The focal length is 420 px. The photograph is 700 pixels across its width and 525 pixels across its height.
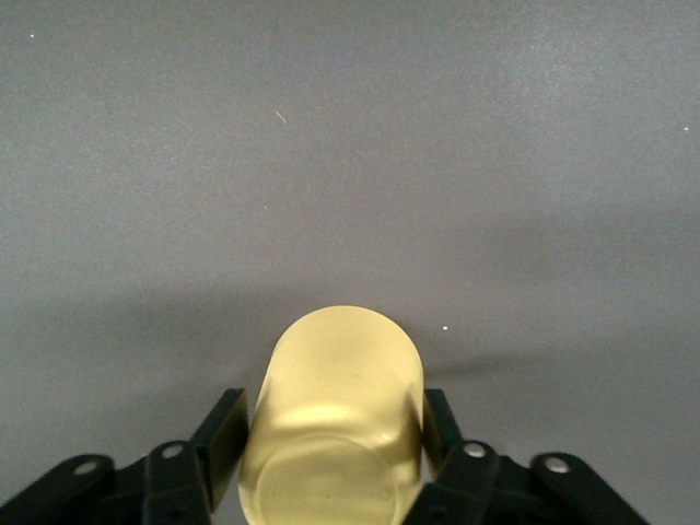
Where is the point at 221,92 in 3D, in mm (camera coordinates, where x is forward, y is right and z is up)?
(185, -58, 76)

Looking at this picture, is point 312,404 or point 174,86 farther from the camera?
point 174,86

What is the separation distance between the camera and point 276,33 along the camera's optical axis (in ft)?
0.593

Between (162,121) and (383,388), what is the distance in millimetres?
150

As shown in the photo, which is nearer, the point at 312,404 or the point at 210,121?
the point at 312,404

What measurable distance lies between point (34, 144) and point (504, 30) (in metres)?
0.215

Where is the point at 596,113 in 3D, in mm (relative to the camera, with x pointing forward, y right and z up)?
(184, 107, 66)

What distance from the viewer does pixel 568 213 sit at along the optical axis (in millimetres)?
192

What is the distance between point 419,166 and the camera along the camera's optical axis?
18.9cm

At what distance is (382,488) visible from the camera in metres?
0.123

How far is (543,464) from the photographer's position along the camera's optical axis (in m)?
0.103

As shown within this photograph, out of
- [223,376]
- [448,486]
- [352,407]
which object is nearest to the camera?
[448,486]

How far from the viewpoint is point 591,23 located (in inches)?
7.01

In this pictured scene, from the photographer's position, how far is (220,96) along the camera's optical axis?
18.6 centimetres

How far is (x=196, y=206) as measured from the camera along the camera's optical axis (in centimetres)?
19.4

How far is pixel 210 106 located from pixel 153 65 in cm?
3.0

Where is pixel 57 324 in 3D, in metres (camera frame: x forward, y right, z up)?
(0.204, -0.144, -0.029)

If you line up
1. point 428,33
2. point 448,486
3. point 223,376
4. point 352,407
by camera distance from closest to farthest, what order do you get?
point 448,486 < point 352,407 < point 428,33 < point 223,376

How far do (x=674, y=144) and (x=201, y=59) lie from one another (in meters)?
0.212

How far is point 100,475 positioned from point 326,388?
63mm

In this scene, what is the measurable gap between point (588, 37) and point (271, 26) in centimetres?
13.6

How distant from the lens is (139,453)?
0.706 feet

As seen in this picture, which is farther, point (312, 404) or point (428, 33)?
point (428, 33)
